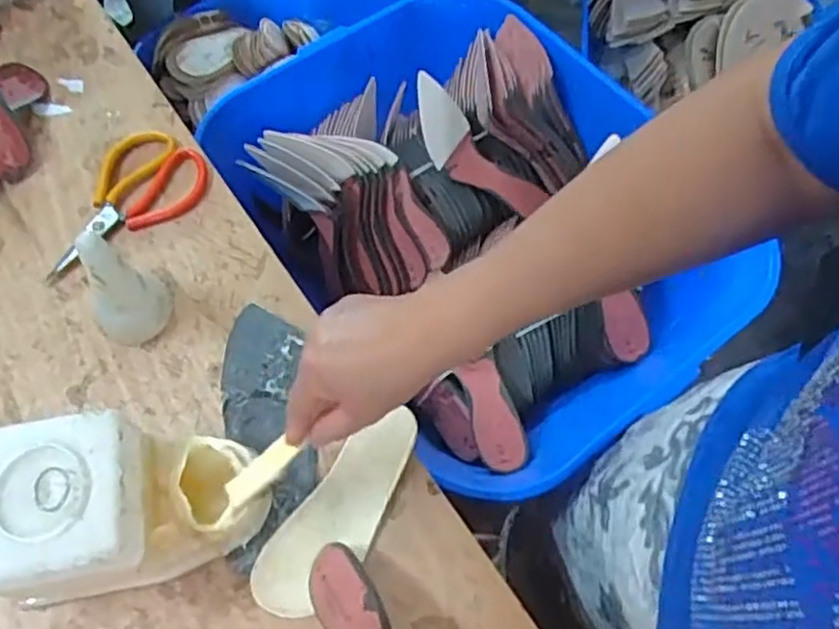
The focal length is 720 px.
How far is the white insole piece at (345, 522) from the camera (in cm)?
57.0
